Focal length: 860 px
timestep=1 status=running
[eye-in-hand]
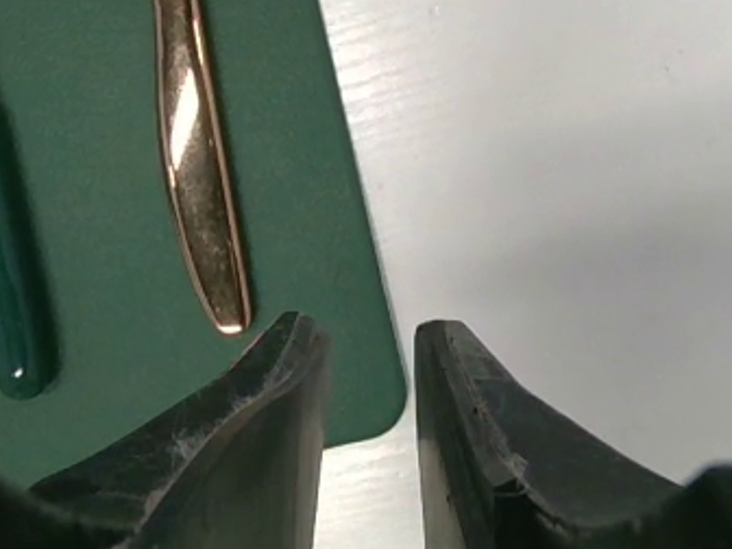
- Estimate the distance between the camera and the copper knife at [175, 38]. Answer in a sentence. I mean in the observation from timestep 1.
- The copper knife at [175, 38] is at a depth of 8.8 inches.
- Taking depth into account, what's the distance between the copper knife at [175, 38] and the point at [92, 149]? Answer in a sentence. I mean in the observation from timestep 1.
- Between the copper knife at [175, 38] and the point at [92, 149], the distance is 1.5 inches.
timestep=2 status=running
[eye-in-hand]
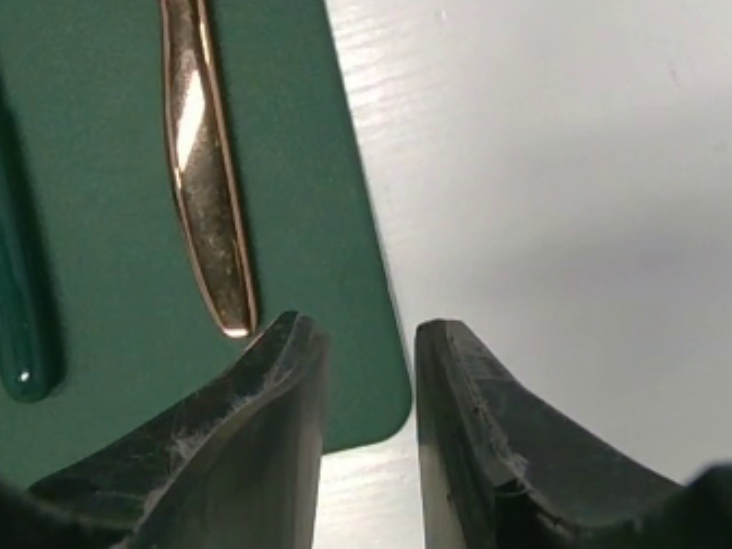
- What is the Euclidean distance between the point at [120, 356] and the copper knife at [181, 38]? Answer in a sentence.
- From the point at [120, 356] to the copper knife at [181, 38] it is 3.5 inches.
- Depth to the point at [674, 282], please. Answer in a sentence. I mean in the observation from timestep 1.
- Looking through the camera, the point at [674, 282] is about 9.1 inches away.
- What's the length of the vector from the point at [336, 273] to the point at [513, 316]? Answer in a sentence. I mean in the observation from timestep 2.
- Measured point to point, the point at [336, 273] and the point at [513, 316] are 2.0 inches apart.
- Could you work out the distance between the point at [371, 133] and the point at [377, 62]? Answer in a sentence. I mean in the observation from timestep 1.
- The distance of the point at [371, 133] from the point at [377, 62] is about 0.8 inches.
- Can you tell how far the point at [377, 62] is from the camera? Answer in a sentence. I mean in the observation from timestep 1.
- The point at [377, 62] has a depth from the camera of 9.0 inches.
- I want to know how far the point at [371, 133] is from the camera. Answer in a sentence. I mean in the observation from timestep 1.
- Relative to the camera, the point at [371, 133] sits at a depth of 9.1 inches.
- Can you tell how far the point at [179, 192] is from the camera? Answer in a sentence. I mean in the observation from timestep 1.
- Looking through the camera, the point at [179, 192] is about 9.0 inches away.
